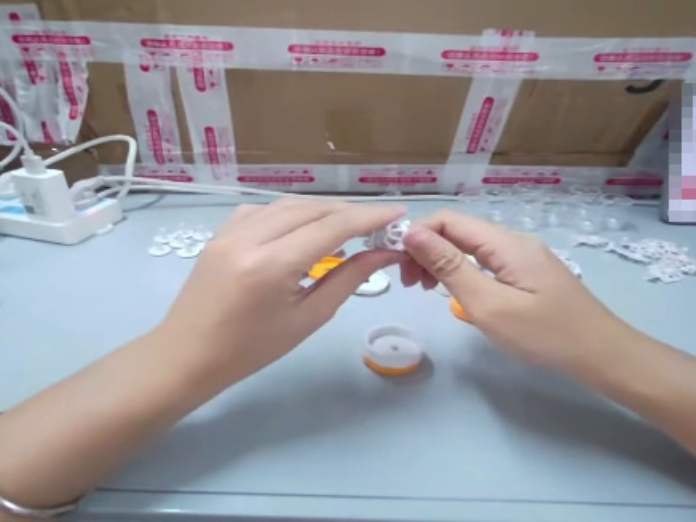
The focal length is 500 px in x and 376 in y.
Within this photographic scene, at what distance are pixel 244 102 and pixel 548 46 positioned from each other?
0.918 feet

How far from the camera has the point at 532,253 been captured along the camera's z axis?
21.6 cm

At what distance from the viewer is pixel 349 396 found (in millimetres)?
274

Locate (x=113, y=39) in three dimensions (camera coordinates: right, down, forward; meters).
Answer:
(-0.210, -0.262, 0.409)

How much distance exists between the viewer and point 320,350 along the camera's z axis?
30.7 cm

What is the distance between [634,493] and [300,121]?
426 millimetres

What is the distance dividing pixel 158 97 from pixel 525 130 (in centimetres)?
36.2

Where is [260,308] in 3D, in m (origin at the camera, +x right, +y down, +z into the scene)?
(-0.033, 0.023, 0.193)

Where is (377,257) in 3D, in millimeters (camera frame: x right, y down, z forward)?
(13, -3, 230)

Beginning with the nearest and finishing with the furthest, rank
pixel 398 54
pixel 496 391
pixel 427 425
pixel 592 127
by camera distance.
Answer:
1. pixel 427 425
2. pixel 496 391
3. pixel 398 54
4. pixel 592 127

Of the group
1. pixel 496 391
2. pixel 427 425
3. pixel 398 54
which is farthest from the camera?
pixel 398 54

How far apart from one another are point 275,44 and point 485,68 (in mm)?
187

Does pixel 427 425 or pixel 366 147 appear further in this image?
pixel 366 147

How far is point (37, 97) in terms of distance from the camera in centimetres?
46.1

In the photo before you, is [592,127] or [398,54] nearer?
[398,54]

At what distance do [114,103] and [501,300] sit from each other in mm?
442

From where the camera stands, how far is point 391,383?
28.8 cm

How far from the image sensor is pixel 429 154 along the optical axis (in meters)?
0.518

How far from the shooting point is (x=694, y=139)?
1.541ft

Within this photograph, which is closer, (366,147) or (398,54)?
(398,54)

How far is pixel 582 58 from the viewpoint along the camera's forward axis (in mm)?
426

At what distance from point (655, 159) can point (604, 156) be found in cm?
4.9

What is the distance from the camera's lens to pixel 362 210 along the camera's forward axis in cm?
21.8
